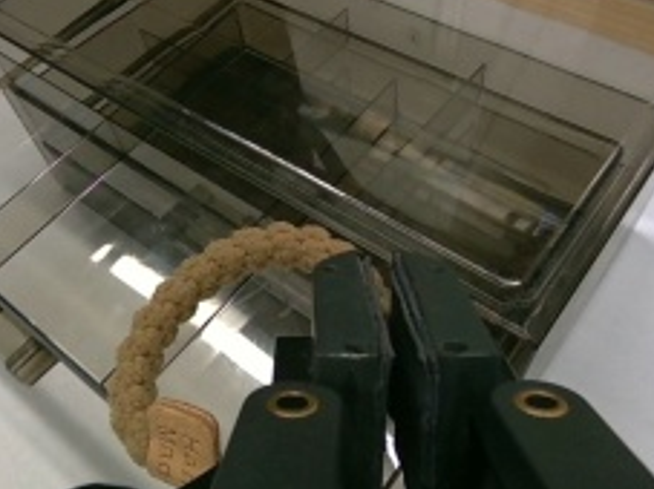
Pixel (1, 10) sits 23.0 cm from the camera.
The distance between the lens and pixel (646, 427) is 22.1 cm.
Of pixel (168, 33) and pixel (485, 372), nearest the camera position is pixel (485, 372).
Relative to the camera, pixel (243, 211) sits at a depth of 18.9 cm.
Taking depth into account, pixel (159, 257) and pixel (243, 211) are 10.7 cm apart.
